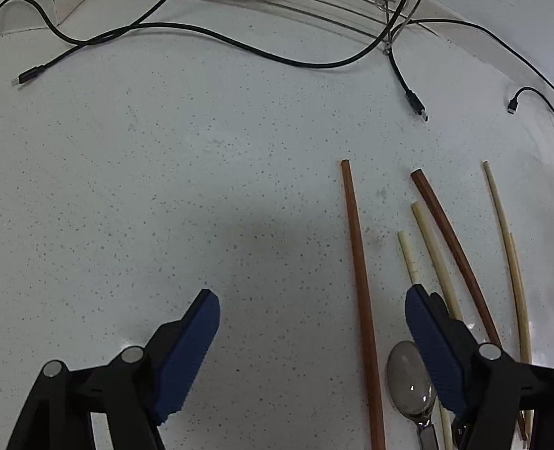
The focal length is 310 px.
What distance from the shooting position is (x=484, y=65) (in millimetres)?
275

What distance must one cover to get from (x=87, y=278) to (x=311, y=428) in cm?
14.6

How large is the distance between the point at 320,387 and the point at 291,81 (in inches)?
7.97

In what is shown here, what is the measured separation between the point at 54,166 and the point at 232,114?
0.408 feet

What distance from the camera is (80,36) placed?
0.591 ft

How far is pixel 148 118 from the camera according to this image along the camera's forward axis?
0.579ft

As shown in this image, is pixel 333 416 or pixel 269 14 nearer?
pixel 333 416

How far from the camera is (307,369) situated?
15.0 centimetres

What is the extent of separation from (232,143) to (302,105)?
59 millimetres

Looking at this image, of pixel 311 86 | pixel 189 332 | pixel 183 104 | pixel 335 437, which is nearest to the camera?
pixel 189 332

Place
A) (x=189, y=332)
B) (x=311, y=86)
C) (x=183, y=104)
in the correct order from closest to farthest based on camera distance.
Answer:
1. (x=189, y=332)
2. (x=183, y=104)
3. (x=311, y=86)

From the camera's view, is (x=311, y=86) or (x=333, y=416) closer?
(x=333, y=416)

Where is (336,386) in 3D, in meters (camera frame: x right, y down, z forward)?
(0.030, 0.089, 0.149)

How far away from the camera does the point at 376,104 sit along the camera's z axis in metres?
0.214

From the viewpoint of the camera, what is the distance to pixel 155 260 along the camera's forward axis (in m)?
0.153

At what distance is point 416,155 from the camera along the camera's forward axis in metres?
0.208

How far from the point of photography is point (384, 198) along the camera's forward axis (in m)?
0.191

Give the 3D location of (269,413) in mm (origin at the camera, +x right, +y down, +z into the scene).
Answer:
(-7, 99, 139)

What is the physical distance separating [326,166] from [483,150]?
6.15 inches

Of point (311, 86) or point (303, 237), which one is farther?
point (311, 86)

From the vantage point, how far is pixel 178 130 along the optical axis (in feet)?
0.585

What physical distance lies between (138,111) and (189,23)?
0.312ft

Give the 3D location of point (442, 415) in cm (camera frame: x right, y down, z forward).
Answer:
(10.4, 12.8, 15.0)
